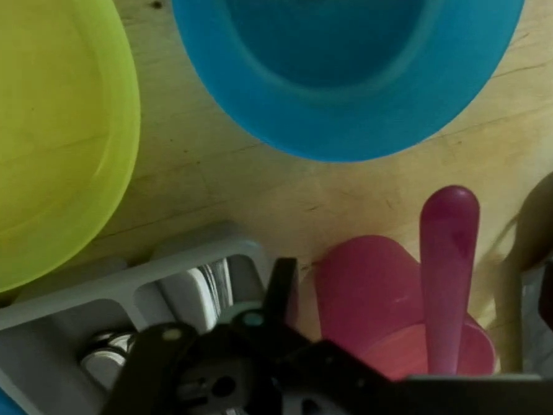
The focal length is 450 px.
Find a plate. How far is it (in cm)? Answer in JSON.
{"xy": [25, 123], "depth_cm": 18.3}
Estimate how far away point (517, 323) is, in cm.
33.1
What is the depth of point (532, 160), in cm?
25.8
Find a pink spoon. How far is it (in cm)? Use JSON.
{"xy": [449, 267], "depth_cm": 16.0}
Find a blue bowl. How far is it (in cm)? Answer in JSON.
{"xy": [342, 133], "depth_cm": 18.4}
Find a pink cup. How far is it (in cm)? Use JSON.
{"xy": [364, 285], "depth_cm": 21.6}
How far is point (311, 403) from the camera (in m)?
0.092
